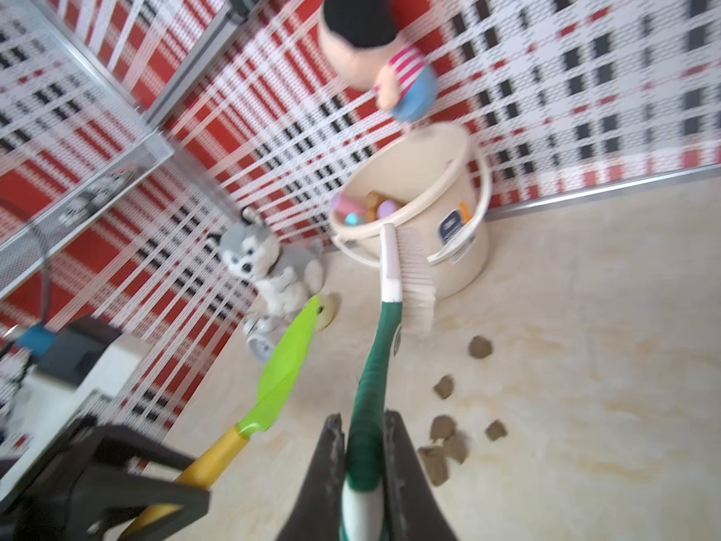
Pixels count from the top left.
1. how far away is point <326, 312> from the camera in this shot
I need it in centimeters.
58.9 centimetres
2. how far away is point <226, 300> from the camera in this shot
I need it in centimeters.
85.2 centimetres
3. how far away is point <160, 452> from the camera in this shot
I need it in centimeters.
23.0 centimetres
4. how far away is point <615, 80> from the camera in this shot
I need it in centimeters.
38.3 centimetres
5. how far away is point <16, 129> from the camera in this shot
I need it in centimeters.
56.1 centimetres
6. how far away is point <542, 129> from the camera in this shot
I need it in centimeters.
45.8 centimetres
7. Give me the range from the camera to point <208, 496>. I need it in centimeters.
21.8 centimetres
